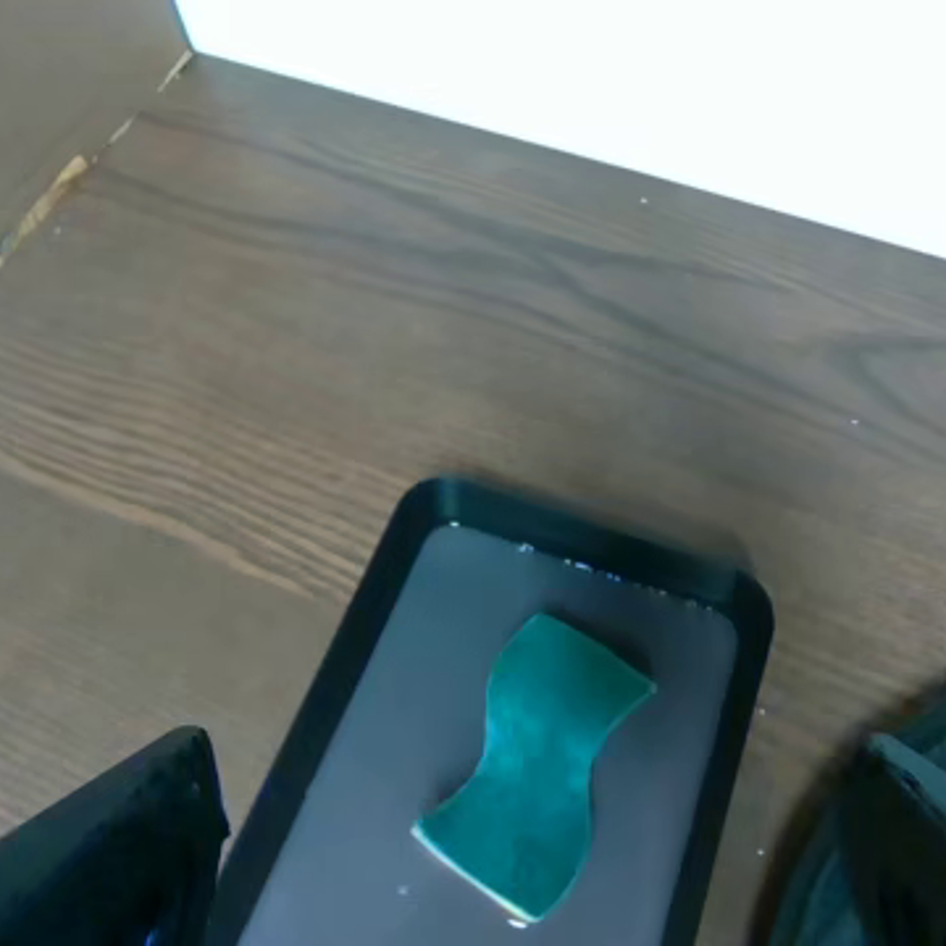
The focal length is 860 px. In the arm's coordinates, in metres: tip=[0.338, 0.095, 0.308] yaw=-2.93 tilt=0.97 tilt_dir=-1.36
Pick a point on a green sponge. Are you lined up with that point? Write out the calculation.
Green sponge: pixel (524, 889)
Spot straight below the gripper: (519, 901)
Offset right in the picture ~ 0.002 m
Offset up in the picture ~ 0.005 m
Picture right, in the arm's axes = (cos(yaw), sin(yaw)) = (cos(-2.93), sin(-2.93)) = (-0.978, -0.210)
Picture up, in the arm's axes = (-sin(yaw), cos(yaw)) = (0.210, -0.978)
Move = offset right * picture right + offset up * picture up = 0.002 * (-0.978, -0.210) + 0.005 * (0.210, -0.978) = (-0.001, -0.005) m
Goal = tip + move = (0.338, 0.095) + (-0.001, -0.005) = (0.337, 0.090) m
Distance to move = sqrt((-0.001)**2 + (-0.005)**2) = 0.005 m
Lined up (within 0.02 m)? 0.005 < 0.02, so yes
